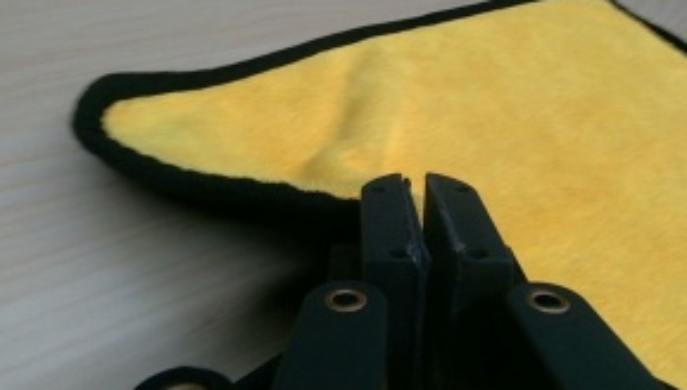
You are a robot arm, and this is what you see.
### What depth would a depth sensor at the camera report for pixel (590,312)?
68mm

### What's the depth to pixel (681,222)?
231mm

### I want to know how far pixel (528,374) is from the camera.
63mm

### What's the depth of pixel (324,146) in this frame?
205mm

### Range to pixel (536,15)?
324mm

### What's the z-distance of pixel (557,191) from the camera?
223mm

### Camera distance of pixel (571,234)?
209mm

